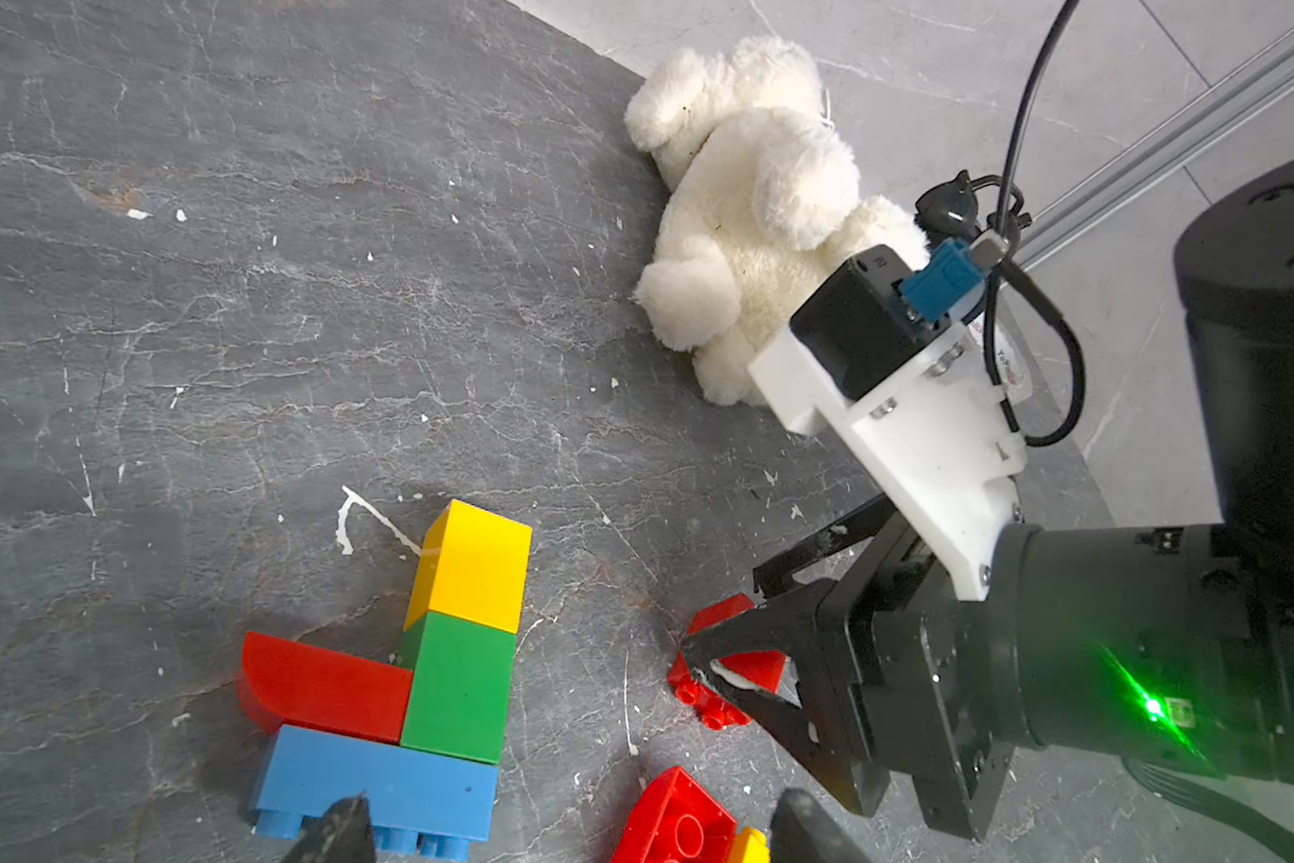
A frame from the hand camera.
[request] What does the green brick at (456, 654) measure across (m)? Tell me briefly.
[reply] roughly 0.031 meters
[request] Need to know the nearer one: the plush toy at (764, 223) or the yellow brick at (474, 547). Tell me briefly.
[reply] The yellow brick, it seems.
